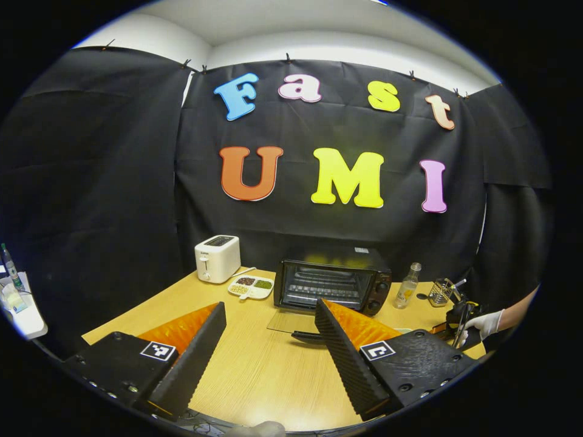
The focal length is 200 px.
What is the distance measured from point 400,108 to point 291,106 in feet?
1.888

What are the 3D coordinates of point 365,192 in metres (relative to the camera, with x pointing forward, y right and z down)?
(0.804, 0.326, -0.129)

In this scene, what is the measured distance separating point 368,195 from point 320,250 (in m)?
0.399

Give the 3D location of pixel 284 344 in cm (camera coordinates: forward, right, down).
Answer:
(36.6, -0.8, 33.5)

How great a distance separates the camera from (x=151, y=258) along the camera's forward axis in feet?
2.300

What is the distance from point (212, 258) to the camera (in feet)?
1.966

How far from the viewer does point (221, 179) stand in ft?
2.797

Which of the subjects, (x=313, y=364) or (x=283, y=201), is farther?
(x=283, y=201)

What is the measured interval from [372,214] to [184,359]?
2.808 ft

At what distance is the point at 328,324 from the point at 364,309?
1.469ft

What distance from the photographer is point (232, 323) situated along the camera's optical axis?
0.427m

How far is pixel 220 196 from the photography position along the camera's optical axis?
33.56 inches

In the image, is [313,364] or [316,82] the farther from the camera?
[316,82]

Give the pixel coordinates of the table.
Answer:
(263, 370)

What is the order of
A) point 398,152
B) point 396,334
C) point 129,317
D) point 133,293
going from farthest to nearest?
point 398,152 > point 133,293 > point 129,317 > point 396,334

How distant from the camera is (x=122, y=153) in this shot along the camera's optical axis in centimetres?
49.4

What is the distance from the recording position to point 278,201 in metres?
0.849

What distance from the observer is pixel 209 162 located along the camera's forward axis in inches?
32.55
